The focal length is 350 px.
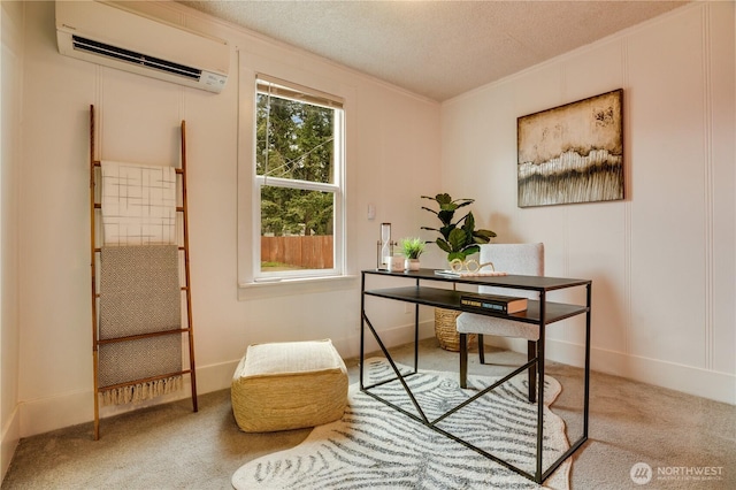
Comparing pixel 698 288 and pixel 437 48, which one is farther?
pixel 437 48

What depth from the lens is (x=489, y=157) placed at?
347 centimetres

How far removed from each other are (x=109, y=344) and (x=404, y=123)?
2997 mm

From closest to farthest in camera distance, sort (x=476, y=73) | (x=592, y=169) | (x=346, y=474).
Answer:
1. (x=346, y=474)
2. (x=592, y=169)
3. (x=476, y=73)

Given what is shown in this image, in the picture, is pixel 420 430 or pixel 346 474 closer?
pixel 346 474

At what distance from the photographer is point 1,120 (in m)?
1.56

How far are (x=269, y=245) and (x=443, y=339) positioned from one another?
5.82 ft

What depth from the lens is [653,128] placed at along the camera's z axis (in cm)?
247

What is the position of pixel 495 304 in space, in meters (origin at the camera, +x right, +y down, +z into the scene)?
(0.56, 0.26, 1.55)

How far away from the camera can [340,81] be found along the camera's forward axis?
10.0 ft

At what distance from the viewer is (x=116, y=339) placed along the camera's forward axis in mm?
1936

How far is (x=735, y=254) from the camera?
215 centimetres

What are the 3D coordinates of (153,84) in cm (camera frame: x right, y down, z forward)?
(-134, -100, 221)

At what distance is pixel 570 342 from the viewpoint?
9.44 feet

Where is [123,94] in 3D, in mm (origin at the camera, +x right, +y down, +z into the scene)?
(-1463, -898, 2111)

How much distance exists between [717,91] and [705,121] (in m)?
0.18

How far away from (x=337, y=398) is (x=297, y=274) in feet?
3.86

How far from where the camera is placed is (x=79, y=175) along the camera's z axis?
1993mm

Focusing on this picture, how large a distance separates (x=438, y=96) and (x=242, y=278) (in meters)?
2.73

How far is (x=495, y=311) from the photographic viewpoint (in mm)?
1561

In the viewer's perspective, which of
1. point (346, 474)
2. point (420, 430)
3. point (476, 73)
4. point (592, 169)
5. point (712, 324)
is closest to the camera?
point (346, 474)

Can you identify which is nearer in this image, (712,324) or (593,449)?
(593,449)

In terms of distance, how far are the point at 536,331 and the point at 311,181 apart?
199cm
